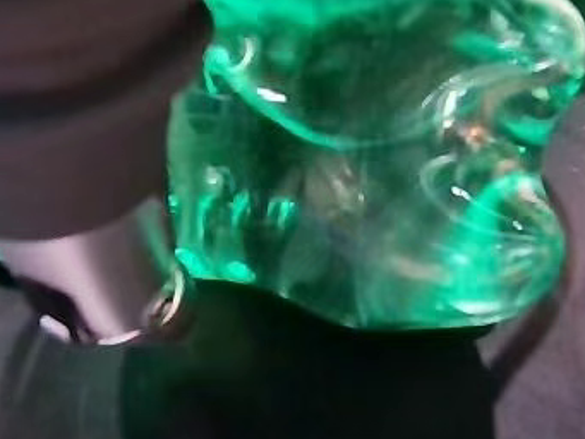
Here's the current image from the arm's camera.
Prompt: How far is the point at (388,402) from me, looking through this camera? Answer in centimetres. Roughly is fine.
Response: 13 centimetres

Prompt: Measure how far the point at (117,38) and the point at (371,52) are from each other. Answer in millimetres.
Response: 73 millimetres

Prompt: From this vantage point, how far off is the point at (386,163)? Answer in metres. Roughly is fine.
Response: 0.12 metres

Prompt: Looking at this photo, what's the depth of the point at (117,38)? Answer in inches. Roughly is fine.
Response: 2 inches

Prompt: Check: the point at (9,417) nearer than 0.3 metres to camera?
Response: Yes

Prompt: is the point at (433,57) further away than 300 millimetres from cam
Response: No

